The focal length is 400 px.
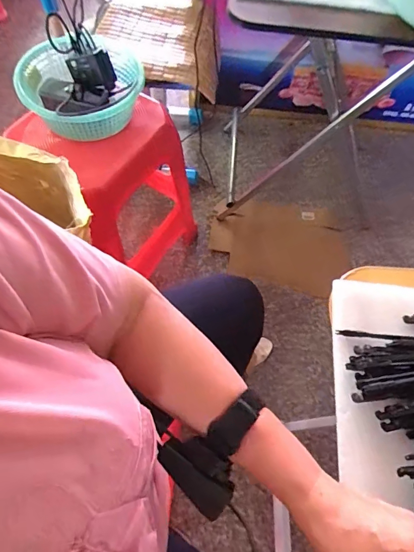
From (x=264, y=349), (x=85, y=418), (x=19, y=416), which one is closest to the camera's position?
(x=19, y=416)

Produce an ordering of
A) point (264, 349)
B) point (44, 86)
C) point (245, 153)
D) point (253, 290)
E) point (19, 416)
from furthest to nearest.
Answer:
1. point (245, 153)
2. point (264, 349)
3. point (44, 86)
4. point (253, 290)
5. point (19, 416)

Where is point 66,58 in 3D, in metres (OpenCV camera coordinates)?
(-0.288, -0.446, 0.813)

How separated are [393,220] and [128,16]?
3.453 feet

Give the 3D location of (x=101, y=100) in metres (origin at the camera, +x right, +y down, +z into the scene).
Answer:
(-0.219, -0.365, 0.830)

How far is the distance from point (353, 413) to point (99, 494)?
236 mm

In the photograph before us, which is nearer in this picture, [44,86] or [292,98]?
[44,86]

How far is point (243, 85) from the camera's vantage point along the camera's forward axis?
1.43 meters

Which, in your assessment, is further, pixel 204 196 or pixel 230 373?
pixel 204 196

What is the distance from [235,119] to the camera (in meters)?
1.43

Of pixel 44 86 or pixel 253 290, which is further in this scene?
pixel 44 86

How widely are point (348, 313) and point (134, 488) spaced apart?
260 mm

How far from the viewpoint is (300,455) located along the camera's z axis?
31.8 cm

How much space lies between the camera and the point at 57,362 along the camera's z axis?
0.23 meters

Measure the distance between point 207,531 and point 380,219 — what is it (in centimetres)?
108.0

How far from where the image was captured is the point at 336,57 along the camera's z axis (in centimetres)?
124.6

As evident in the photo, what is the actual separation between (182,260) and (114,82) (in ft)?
1.82

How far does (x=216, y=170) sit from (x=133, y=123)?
1.802ft

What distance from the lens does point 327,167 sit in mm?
1362

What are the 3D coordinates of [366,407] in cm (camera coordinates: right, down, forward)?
(14.1, 11.6, 35.3)

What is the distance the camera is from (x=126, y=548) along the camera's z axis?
0.22m

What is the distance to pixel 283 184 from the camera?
135.2cm

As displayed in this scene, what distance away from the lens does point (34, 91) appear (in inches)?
31.54
